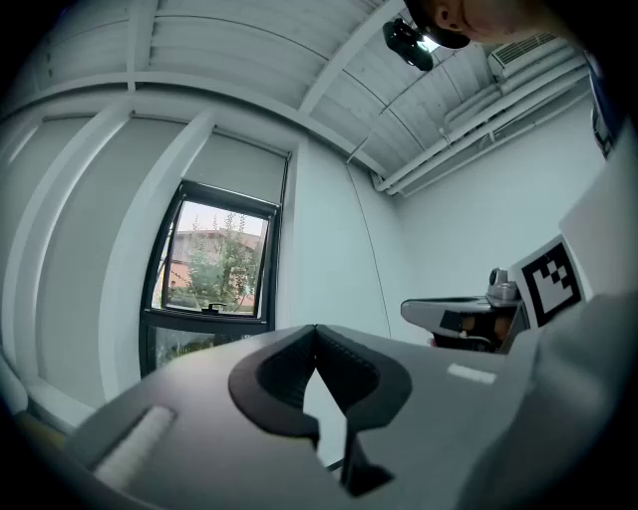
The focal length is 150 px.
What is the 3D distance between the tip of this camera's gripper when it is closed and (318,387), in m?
0.853

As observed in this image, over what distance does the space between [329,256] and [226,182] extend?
89.4cm

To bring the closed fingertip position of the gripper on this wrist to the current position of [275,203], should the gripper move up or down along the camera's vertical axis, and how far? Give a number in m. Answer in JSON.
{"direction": "up", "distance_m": 0.430}

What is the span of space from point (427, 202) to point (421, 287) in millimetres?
1048

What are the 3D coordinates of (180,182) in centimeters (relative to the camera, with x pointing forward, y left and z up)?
(75.2, 89.3, 46.5)

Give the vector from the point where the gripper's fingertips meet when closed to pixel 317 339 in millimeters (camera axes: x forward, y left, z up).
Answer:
(-13, 6, -7)

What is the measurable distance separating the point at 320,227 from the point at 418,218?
1.465 meters

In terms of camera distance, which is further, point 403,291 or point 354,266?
point 403,291

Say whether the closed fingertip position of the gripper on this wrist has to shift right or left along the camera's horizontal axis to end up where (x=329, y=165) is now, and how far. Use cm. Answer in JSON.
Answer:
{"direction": "right", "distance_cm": 13.2}

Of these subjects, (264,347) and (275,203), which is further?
(275,203)

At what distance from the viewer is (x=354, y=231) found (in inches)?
47.21

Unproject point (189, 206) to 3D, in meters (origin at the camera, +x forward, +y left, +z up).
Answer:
(0.884, 0.907, 0.332)

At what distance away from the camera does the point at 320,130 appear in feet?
3.931

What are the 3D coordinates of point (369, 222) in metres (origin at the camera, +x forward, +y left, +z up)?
(1.390, -0.523, 0.287)

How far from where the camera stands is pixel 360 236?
1.225 metres

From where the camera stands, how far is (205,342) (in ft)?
2.844

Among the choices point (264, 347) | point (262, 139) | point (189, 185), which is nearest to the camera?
point (264, 347)

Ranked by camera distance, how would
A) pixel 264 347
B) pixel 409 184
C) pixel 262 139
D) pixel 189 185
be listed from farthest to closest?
pixel 409 184 → pixel 262 139 → pixel 189 185 → pixel 264 347

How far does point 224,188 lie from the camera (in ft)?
3.001

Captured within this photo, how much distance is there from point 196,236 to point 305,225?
2.545ft

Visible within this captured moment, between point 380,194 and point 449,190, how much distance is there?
0.857 metres

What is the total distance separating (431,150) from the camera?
1.151 meters

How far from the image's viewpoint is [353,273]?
1039mm

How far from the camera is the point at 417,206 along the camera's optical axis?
169.7 centimetres

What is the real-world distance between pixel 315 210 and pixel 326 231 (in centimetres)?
16.5

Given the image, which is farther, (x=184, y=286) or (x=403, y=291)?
(x=403, y=291)

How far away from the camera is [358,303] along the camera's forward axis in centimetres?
98.0
